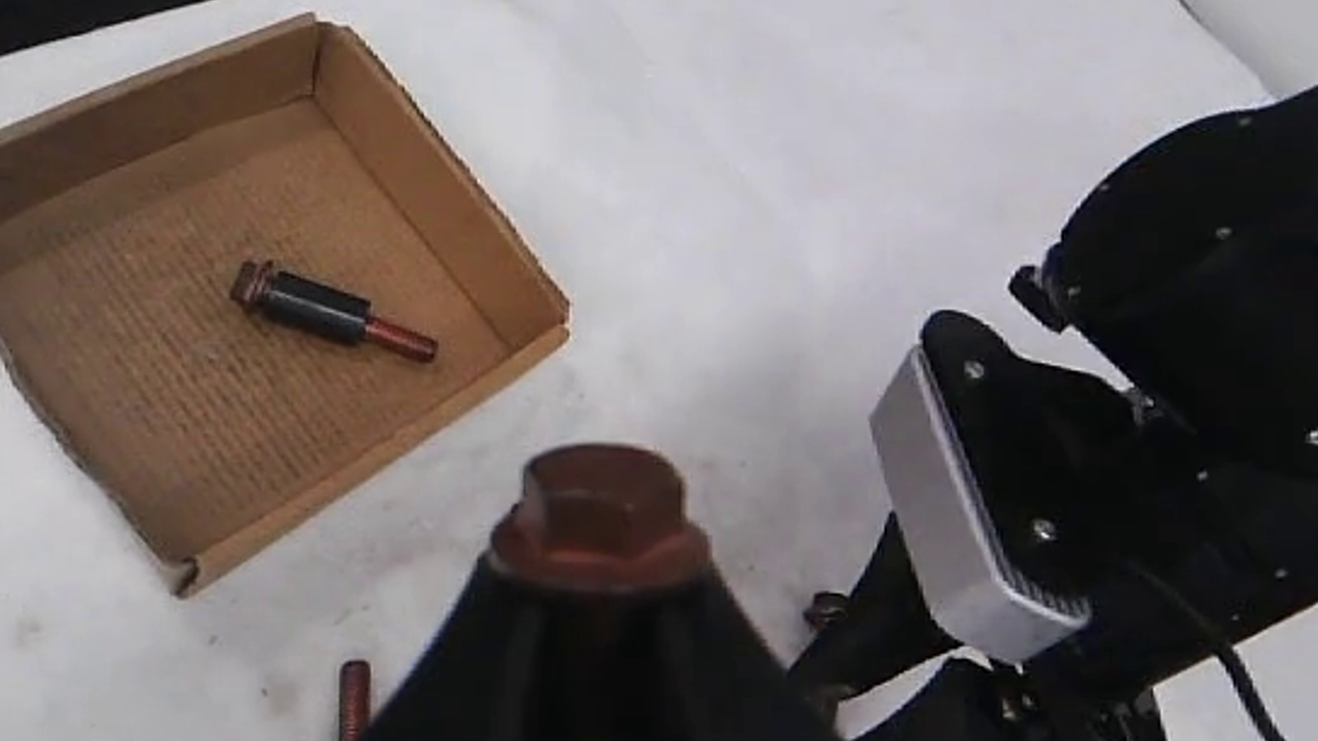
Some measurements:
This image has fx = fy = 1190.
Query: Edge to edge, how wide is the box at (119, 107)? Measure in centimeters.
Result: 16.6
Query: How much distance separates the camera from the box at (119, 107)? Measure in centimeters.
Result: 40.5
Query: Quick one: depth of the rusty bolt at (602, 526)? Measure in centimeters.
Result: 10.1
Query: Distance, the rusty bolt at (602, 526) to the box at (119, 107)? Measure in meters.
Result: 0.352
